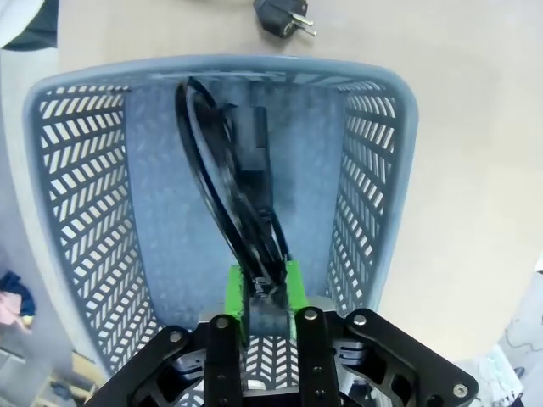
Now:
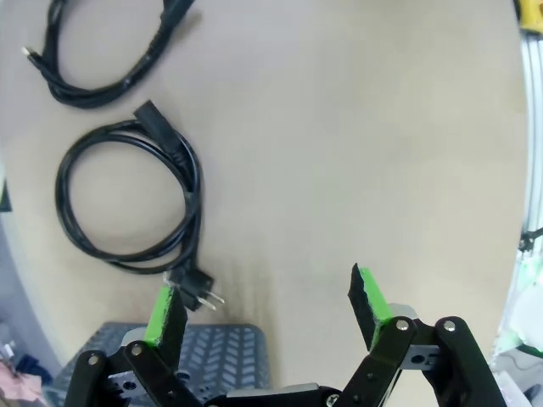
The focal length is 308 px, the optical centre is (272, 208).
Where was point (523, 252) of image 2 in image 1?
out of view
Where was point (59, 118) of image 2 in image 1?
out of view
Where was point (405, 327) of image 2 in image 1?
on the gripper
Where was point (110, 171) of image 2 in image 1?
out of view
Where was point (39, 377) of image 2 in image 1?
[19, 296]
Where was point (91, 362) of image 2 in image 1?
on the gripper
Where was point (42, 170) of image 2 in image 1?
out of view
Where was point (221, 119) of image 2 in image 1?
out of view
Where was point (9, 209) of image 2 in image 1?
out of view
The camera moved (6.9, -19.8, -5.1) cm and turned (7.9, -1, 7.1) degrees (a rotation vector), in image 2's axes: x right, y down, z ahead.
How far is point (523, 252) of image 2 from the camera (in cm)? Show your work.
Same point in image 1: out of view, so can't triangulate
Depth ≈ 42.2 cm
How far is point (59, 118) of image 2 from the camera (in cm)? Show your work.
Same point in image 1: out of view, so can't triangulate
Depth ≈ 24.8 cm
